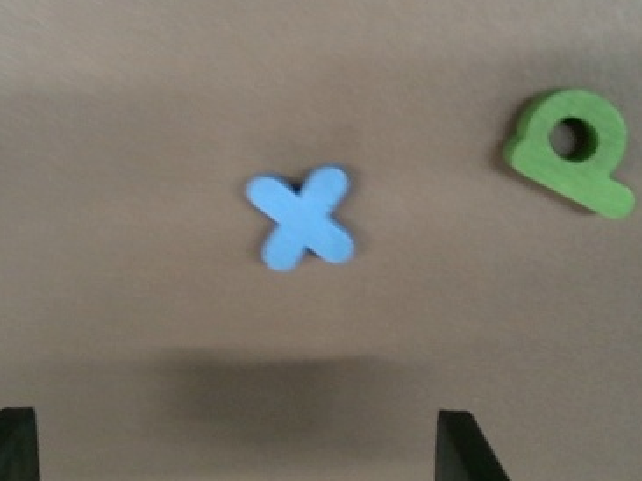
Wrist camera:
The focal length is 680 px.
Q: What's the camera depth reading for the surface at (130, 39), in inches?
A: About 6.4 inches.
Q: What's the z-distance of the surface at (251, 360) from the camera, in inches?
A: About 7.2 inches.
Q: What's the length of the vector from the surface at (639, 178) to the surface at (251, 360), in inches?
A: About 4.3 inches.
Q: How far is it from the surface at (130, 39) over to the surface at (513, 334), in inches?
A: About 4.8 inches.
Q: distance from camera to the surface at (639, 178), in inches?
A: About 6.8 inches.
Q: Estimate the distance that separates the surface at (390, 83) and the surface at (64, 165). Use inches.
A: About 3.3 inches.
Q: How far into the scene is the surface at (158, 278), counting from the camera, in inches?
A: About 7.0 inches.
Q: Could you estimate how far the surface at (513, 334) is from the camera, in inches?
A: About 7.2 inches.
